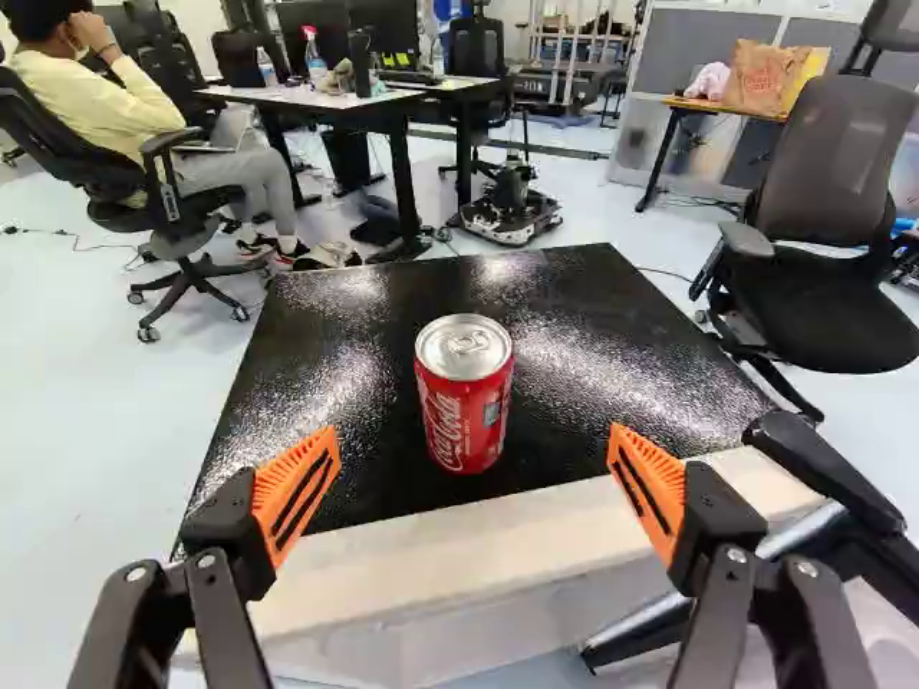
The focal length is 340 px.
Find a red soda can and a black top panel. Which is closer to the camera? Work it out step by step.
Red soda can: pixel (467, 409), depth ≈ 19.1 cm
Black top panel: pixel (618, 346), depth ≈ 34.1 cm
Comparison: 19.1 < 34.1
Closer: red soda can
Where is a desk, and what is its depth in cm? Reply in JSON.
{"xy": [352, 105], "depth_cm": 139.7}
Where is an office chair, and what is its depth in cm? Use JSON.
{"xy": [833, 216], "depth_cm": 103.3}
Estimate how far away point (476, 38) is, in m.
2.147
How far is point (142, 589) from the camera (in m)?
0.094
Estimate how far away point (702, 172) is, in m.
2.737
